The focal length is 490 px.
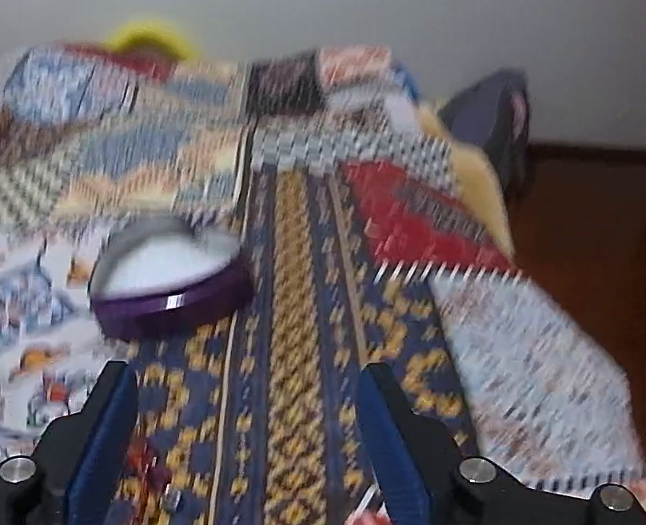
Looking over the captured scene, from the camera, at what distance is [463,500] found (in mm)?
73

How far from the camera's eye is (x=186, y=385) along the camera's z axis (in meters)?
0.249

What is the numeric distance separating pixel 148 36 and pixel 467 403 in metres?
1.476

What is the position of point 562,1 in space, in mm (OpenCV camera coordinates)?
(869, -878, 1397)

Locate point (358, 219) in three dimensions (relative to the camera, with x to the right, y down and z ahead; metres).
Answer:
(0.027, -0.032, 0.372)

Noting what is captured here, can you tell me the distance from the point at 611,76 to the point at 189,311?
193.1cm

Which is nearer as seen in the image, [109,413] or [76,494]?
[76,494]

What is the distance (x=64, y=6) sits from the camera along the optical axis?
126.1 centimetres

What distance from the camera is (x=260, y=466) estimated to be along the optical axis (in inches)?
8.21

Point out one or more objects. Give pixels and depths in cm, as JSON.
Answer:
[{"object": "box", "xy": [169, 279], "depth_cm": 29.0}]

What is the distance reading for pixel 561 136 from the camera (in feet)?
5.694

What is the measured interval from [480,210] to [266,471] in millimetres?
437

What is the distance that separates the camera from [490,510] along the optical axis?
0.068 m

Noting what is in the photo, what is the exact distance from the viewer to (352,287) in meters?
0.308

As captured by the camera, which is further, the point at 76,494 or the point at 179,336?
the point at 179,336

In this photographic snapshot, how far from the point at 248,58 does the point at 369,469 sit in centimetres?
147.5

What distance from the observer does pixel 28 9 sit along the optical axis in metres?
1.238

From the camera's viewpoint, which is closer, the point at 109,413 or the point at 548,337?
the point at 109,413
